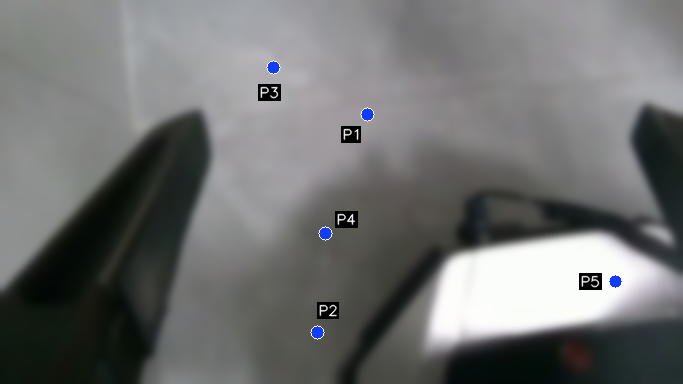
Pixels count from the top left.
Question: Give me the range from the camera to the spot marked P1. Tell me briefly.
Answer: Roughly 0.777 metres.

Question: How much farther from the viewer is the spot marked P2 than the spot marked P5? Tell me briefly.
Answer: Around 0.233 metres deeper.

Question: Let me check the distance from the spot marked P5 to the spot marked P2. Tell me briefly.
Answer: 0.388 metres

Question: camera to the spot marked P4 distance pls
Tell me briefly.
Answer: The camera is 0.771 metres from the spot marked P4.

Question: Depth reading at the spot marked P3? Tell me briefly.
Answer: 0.766 metres from the camera.

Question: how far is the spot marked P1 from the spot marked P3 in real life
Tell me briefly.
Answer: Estimated: 0.142 metres.

